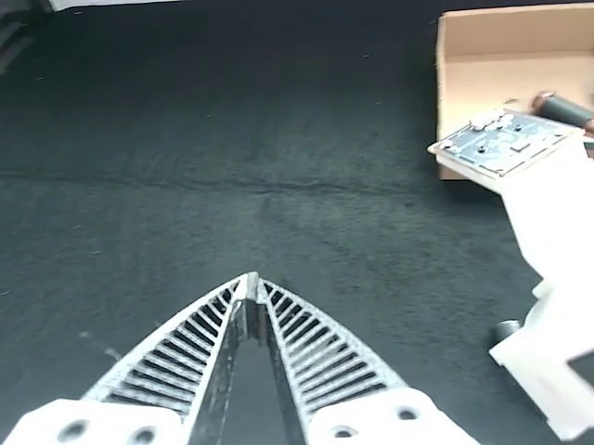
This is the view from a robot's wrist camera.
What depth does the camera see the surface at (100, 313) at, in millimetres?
316 mm, roughly.
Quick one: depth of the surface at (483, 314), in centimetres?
Around 27.2 cm.
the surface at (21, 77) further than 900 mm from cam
Nope.
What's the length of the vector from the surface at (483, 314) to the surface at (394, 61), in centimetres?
That's roughly 26.5 cm.
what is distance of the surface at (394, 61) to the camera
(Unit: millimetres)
Around 423 mm.
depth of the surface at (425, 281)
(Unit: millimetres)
Close to 287 mm.
